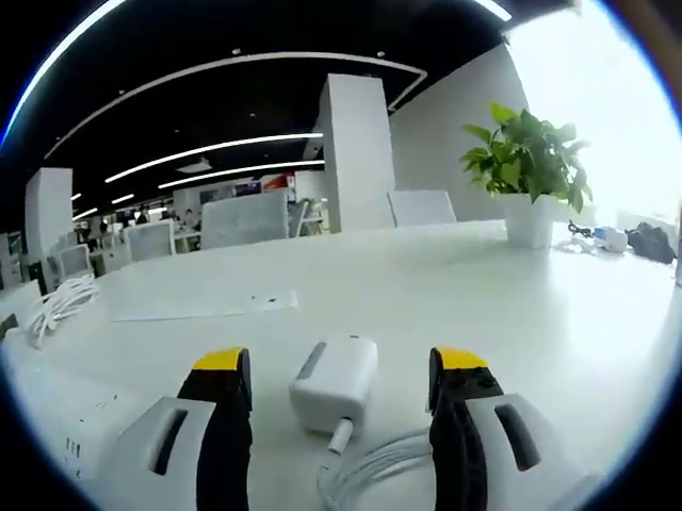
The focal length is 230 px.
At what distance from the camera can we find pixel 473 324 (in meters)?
0.187

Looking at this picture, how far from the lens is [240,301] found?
28.3 centimetres

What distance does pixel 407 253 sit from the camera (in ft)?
1.631

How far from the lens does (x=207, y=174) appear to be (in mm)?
3909

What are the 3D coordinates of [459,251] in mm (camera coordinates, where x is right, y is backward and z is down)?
(282, -477, -8)

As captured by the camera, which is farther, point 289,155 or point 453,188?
point 289,155

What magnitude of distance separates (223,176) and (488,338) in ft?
16.014

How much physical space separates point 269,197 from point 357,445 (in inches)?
41.67

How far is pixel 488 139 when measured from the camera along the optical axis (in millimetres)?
379

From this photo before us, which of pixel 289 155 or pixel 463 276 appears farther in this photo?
pixel 289 155

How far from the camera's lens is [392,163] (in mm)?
2562

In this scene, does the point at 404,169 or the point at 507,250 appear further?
the point at 404,169

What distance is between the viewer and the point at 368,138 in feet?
7.991

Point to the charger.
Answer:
[334, 381]

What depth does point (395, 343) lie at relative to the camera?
0.178 meters

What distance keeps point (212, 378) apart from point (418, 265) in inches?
15.04

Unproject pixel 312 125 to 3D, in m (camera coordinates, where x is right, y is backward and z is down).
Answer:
(-0.464, -3.488, -2.282)

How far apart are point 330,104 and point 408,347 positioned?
280.6 cm

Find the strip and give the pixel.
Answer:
(65, 431)

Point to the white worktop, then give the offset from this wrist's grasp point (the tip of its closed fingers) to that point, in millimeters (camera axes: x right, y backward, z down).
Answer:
[512, 308], offset (186, -70, 6)

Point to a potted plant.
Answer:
(529, 177)
